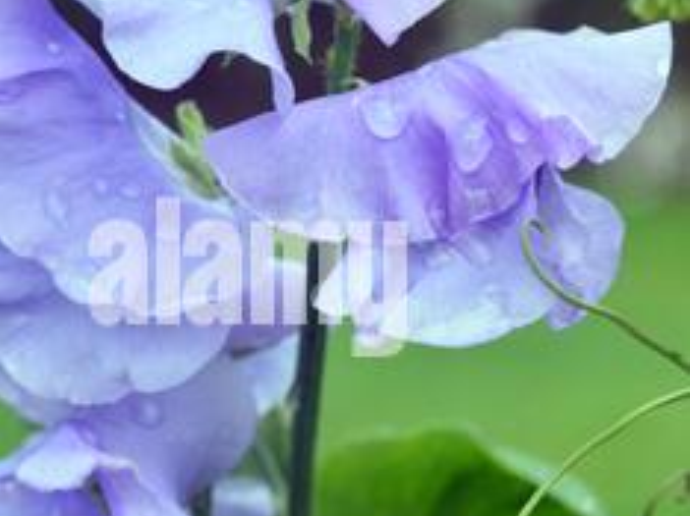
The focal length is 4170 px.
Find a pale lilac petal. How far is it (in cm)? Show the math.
Pixel: (449, 131)
Edge pixels: (231, 190), (667, 66)
Size in pixels = sqrt((667 - 231)^2 + (190 - 66)^2) = 453 px
Physical size: about 4.2 cm
Depth = focal length * physical size / size in pixels = 4170 * 4.2 / 453 = 38.7 cm
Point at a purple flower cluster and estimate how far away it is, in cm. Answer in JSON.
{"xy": [193, 367], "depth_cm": 39.9}
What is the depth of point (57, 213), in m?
0.40
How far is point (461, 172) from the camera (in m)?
0.38
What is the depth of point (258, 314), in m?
0.41
